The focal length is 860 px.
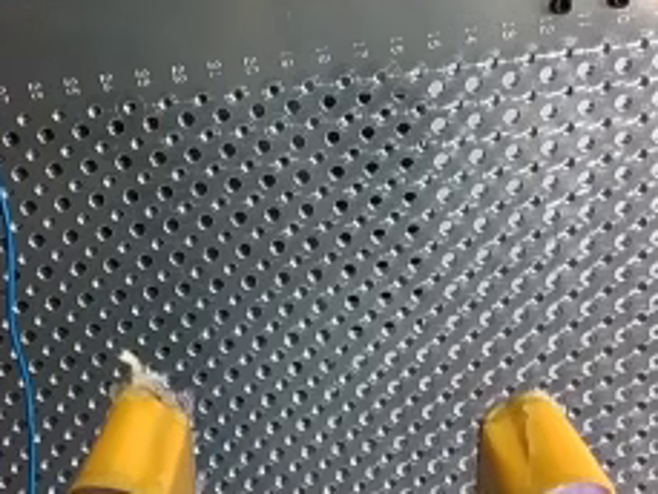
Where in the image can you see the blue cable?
(10, 277)

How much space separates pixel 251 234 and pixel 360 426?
14.4cm

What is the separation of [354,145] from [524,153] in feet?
0.313

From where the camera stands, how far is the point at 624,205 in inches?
19.73

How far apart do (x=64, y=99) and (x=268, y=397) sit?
0.708 ft

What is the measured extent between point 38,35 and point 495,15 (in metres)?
0.245

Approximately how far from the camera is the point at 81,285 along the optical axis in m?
0.518

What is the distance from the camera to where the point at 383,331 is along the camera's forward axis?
0.526m

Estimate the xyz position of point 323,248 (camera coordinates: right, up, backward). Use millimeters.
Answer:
(-3, -1, -509)

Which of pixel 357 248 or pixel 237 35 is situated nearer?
pixel 237 35

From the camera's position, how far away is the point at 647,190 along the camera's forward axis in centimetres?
49.7

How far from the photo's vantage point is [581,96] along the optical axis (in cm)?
48.0

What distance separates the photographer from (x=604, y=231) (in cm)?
50.4

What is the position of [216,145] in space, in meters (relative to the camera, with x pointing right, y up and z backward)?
(-0.063, 0.057, -0.491)

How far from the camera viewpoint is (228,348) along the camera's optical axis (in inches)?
20.94

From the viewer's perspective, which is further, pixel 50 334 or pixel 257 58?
pixel 50 334

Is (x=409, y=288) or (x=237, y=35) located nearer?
(x=237, y=35)

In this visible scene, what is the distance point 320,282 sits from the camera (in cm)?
51.6
